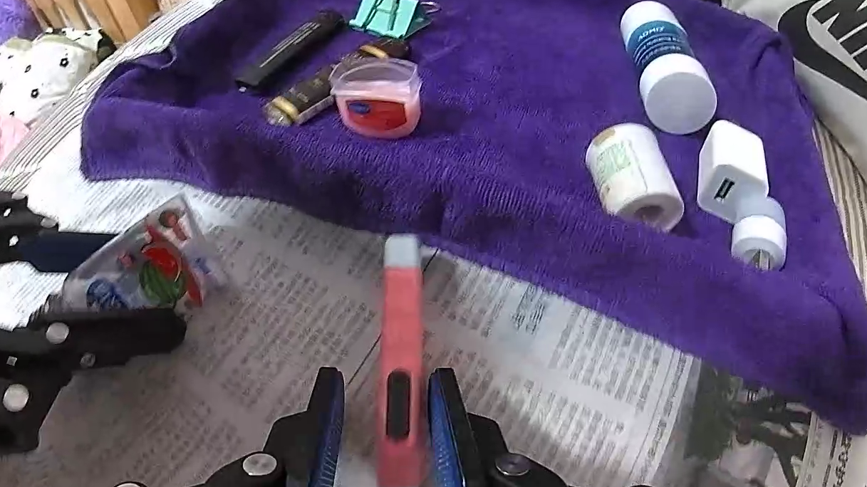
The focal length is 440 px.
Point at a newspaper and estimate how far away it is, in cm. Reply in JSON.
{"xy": [310, 314], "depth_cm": 14.7}
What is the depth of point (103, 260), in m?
0.128
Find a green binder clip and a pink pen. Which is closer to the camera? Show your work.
Green binder clip: at (385, 15), depth: about 22.2 cm
Pink pen: at (402, 420), depth: about 11.0 cm
Depths: 11.0 < 22.2
Closer to the camera: pink pen
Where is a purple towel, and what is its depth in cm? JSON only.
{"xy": [524, 63], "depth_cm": 19.8}
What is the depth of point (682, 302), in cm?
10.5
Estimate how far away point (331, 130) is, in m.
0.187
